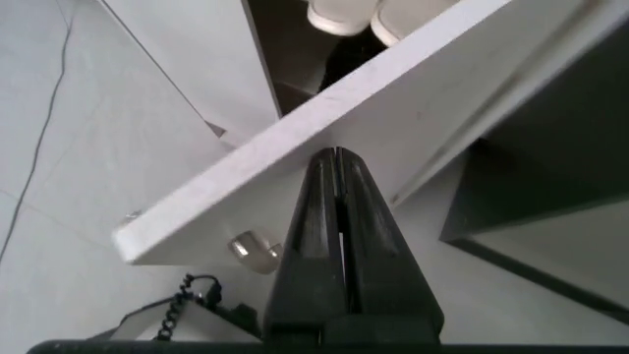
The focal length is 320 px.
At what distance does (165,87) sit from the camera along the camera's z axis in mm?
1116

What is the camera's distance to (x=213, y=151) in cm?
103.5

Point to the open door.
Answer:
[394,117]

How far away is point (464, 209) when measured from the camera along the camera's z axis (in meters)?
0.825

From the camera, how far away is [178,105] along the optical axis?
43.04 inches
